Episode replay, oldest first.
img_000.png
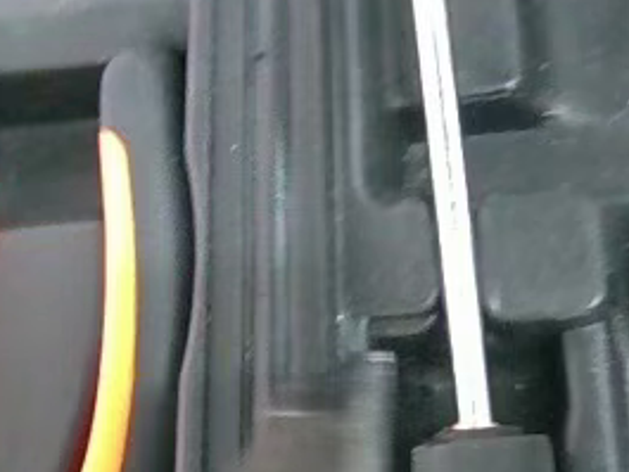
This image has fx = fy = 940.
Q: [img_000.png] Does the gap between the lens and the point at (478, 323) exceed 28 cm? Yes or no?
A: No.
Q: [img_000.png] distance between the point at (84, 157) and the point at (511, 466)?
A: It comes to 8.8 cm.
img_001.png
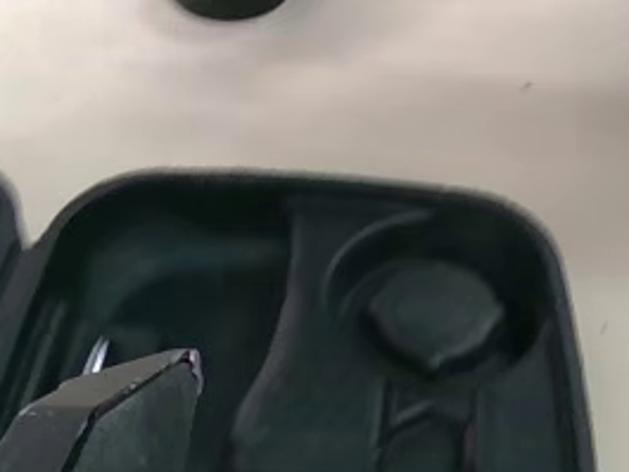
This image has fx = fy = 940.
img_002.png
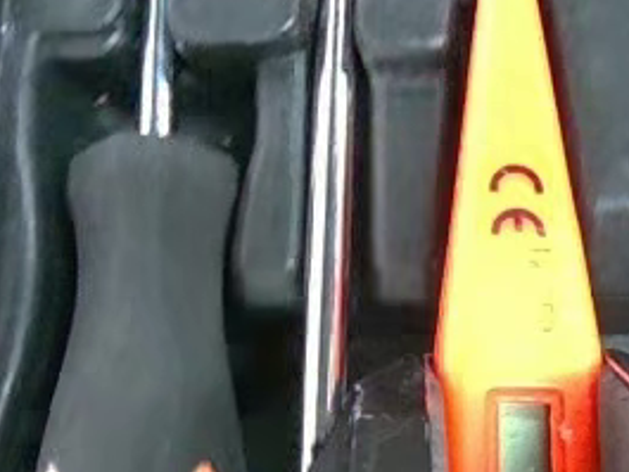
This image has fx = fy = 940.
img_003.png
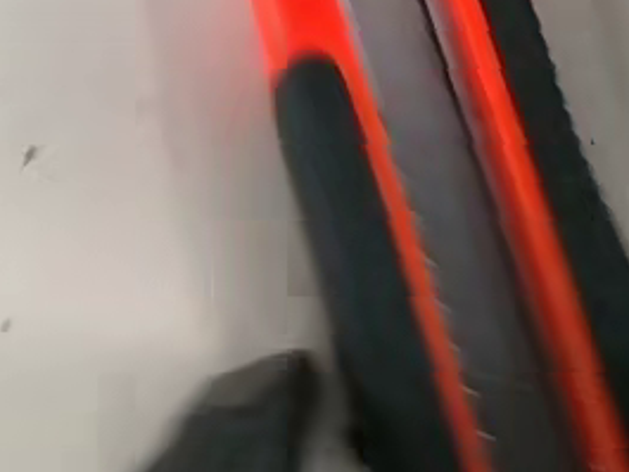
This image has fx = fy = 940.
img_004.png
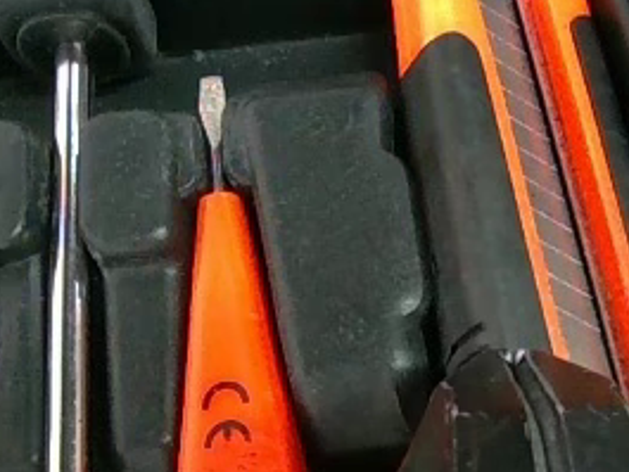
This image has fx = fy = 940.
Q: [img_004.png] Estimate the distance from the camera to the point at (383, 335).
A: Approximately 11.0 cm.
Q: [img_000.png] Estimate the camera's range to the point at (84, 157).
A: 16.0 cm or so.
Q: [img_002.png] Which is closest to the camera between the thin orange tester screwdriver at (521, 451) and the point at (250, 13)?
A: The thin orange tester screwdriver at (521, 451) is nearer the lens.
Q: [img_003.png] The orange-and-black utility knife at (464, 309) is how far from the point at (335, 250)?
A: Around 1.5 cm, point to point.
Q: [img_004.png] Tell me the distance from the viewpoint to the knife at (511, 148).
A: Close to 11.7 cm.
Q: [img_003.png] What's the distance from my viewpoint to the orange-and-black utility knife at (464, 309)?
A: Roughly 9.6 cm.
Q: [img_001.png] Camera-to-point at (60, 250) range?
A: Estimated at 25.7 cm.
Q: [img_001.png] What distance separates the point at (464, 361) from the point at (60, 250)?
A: My estimate is 11.0 cm.
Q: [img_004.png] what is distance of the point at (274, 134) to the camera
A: That's 12.3 cm.
